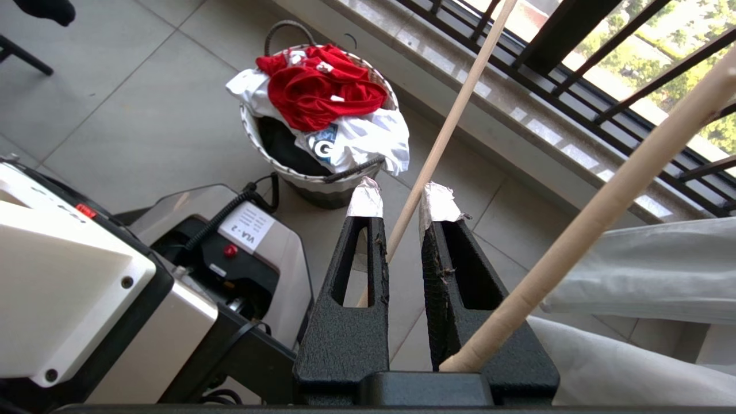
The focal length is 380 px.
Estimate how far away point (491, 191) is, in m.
1.228
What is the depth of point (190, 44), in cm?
124.8
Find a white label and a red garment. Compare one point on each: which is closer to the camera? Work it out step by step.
White label: at (246, 225), depth ≈ 89.6 cm
Red garment: at (302, 88), depth ≈ 80.9 cm
Depths: 80.9 < 89.6
Closer to the camera: red garment
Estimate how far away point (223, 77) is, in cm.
123.3
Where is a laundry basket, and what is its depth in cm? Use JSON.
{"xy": [328, 194], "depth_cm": 98.0}
